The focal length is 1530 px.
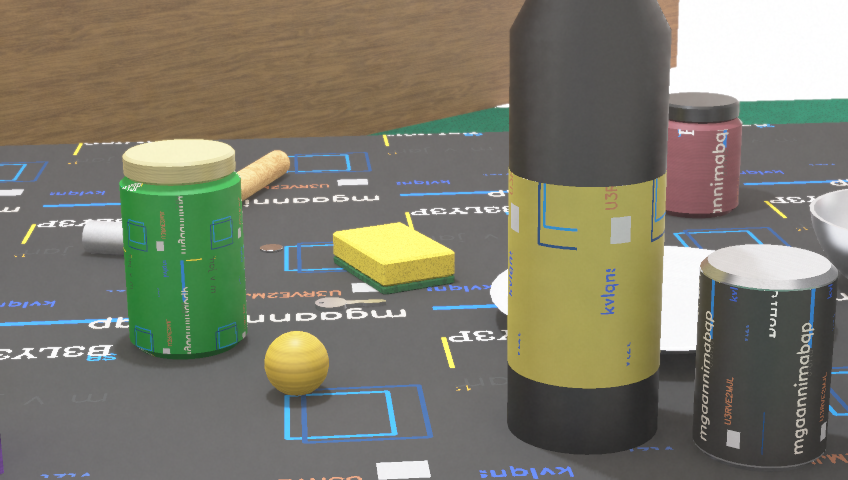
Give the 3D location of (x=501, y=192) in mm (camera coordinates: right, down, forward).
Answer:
(72, -44, 1419)

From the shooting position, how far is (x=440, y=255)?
3.757ft

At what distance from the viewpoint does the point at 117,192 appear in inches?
56.39

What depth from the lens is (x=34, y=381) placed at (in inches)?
38.27

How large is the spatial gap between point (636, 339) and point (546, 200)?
95 mm

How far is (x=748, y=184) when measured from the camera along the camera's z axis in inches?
56.65

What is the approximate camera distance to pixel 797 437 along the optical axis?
825mm

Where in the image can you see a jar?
(703, 154)

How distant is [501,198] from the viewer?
4.586 feet

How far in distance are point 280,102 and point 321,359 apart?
399.3 cm

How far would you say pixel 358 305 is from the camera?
110.7 centimetres

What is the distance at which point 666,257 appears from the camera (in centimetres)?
116.3

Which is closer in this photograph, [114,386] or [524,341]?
[524,341]

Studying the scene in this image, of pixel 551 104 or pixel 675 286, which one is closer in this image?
pixel 551 104

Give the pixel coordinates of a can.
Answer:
(764,356)

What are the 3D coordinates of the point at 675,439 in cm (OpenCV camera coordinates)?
(14.4, 11.5, 87.6)

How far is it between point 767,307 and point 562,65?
0.17 m

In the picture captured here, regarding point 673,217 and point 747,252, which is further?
point 673,217

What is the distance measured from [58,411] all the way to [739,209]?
0.67 metres
